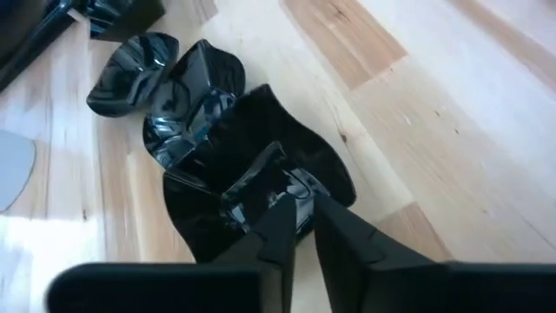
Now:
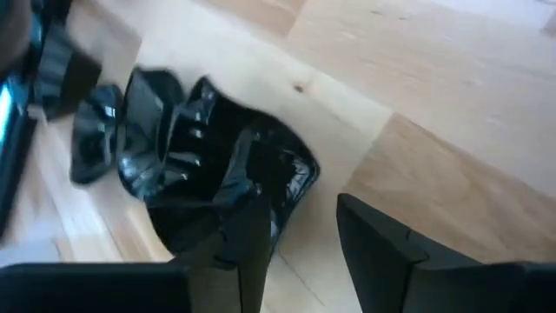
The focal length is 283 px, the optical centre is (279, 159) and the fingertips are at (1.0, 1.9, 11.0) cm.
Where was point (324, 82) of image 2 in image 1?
[368, 144]
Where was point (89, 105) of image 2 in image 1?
[140, 46]
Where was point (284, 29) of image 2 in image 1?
[353, 82]
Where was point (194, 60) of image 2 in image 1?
[259, 61]
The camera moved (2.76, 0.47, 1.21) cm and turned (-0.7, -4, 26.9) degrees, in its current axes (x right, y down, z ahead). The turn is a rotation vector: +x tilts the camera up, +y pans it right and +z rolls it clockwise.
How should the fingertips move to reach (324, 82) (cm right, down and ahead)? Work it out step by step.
Same point in image 1: (368, 144)
Lens distortion: small
Without the rotation = (368, 144) rotated by (0.7, 4, -26.9) degrees = (372, 96)
Parallax in x = 372 − 324 = 48 px
Pixels from centre = 372 − 279 = 93 px
Depth = (focal length × move right − pixels from centre × move ahead) / parallax = (283 × 2.76 − 93 × 1.21) / 48 = (781.08 − 112.53) / 48 = 668.55 / 48 = 13.9 cm
Right of the camera = (x − centre x) × depth / focal length = (324 − 279) × 13.9 / 283 = 2.2 cm
Down from the camera = (y − centre y) × depth / focal length = (82 − 159) × 13.9 / 283 = -3.8 cm
Offset = (right, down, depth) − fingertips = (2.2, -3.8, 13.9) − (1.0, 1.9, 11.0) = (1.2, -5.7, 2.9) cm
Would closing now pinch that exact spot? no
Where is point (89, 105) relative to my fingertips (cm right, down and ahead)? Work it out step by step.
Same point in image 1: (140, 46)
Lens distortion: small
Without the rotation = (140, 46) rotated by (0.7, 4, -26.9) degrees = (128, 115)
Parallax in x = 128 − 89 = 39 px
Pixels from centre = 128 − 279 = -151 px
Depth = (focal length × move right − pixels from centre × move ahead) / parallax = (283 × 2.76 − (-151) × 1.21) / 39 = (781.08 − (-182.71)) / 39 = 963.79 / 39 = 24.7 cm
Right of the camera ≈ -16.9 cm
Down from the camera ≈ -4.8 cm
Offset = (right, down, depth) − fingertips = (-16.9, -4.8, 24.7) − (1.0, 1.9, 11.0) = (-17.9, -6.7, 13.7) cm
Would closing now pinch that exact spot? no
